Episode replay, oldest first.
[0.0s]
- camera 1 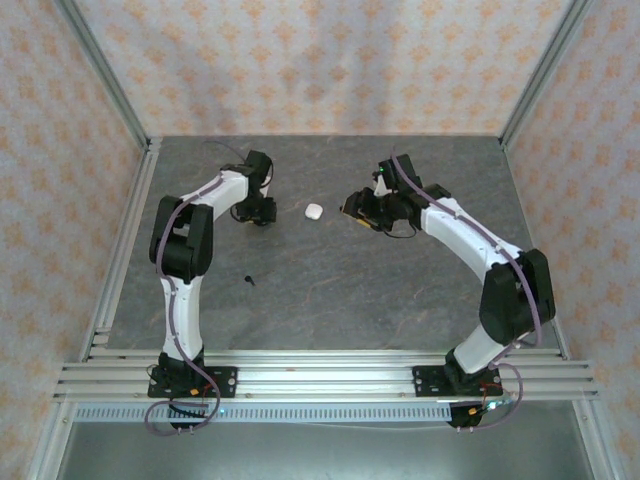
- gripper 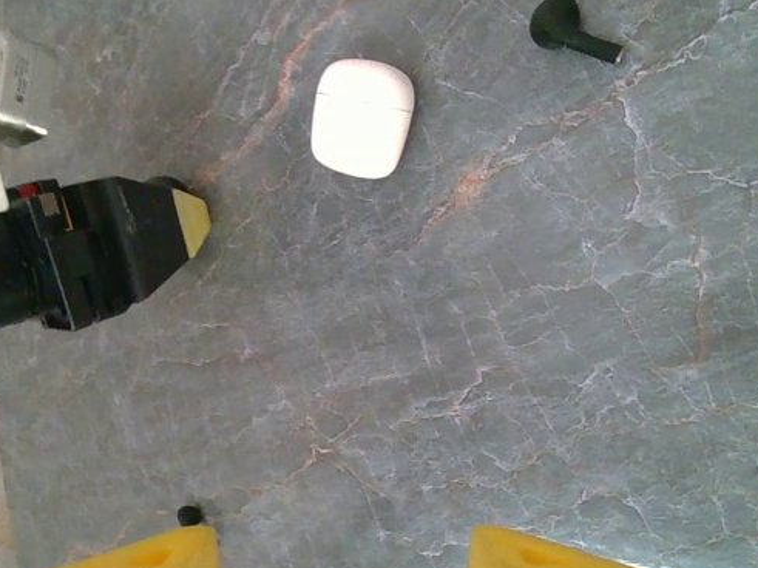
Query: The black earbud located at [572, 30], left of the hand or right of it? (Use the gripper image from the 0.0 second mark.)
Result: right
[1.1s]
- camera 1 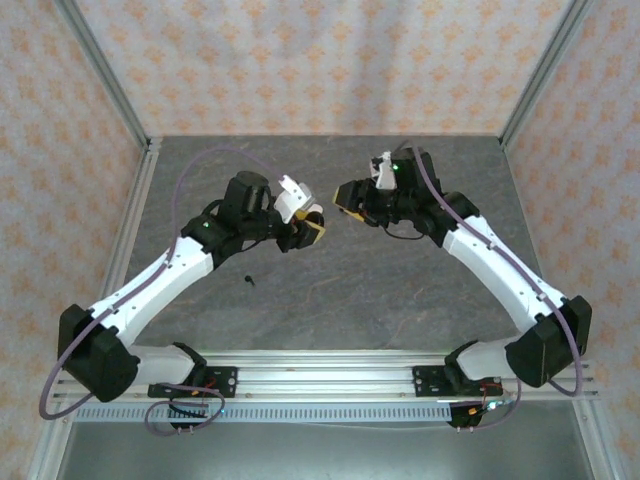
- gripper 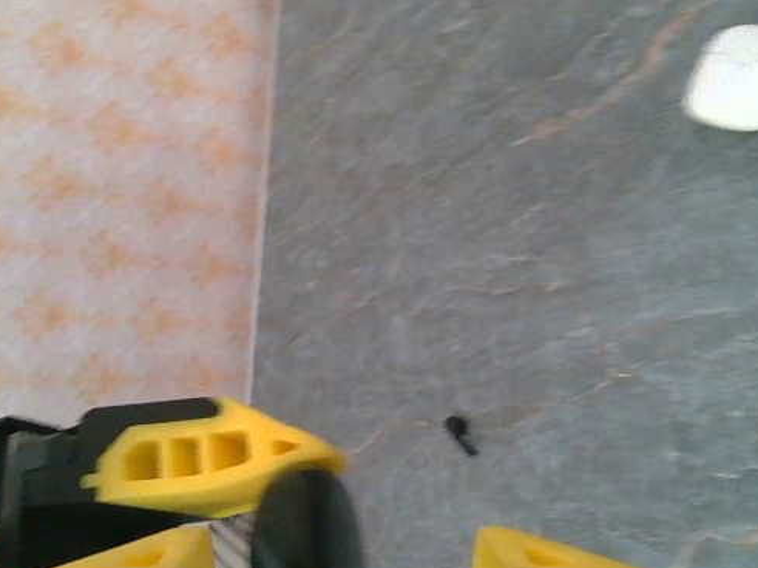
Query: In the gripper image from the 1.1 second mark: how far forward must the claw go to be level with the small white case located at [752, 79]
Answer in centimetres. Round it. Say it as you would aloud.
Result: twenty-three centimetres
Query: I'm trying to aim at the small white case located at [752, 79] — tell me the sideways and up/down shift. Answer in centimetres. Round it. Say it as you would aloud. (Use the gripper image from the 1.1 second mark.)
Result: nineteen centimetres right, then five centimetres up
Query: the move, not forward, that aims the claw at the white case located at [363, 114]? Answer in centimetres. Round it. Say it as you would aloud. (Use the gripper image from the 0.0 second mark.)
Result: one centimetre right, then four centimetres up
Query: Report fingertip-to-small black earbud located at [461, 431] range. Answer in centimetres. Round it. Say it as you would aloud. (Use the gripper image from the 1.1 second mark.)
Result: thirty-five centimetres
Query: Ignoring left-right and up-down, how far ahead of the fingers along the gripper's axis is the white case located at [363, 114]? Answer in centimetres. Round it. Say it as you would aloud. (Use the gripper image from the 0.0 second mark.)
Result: eighteen centimetres
